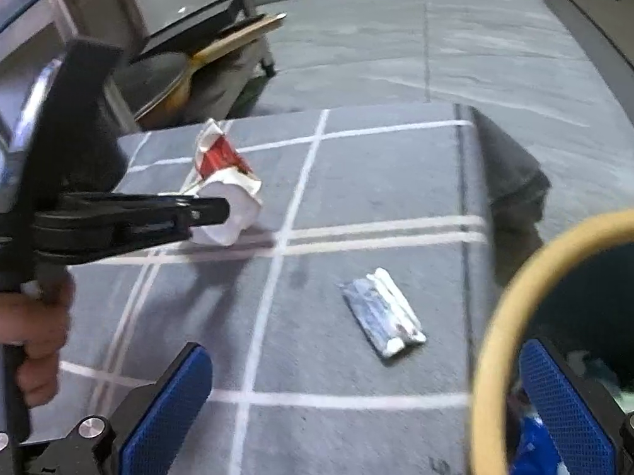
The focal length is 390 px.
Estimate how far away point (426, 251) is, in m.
0.258
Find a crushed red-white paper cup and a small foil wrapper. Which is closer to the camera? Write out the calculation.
Crushed red-white paper cup: at (224, 173), depth ≈ 25.7 cm
Small foil wrapper: at (378, 304), depth ≈ 22.7 cm
Comparison: 22.7 < 25.7
Answer: small foil wrapper
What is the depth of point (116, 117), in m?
0.429
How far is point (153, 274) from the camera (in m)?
0.289
